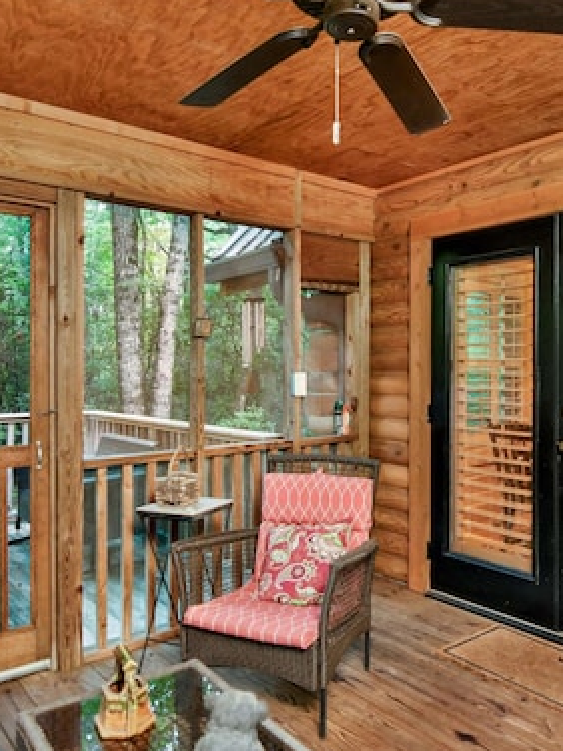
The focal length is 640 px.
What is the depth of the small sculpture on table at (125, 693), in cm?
176.1
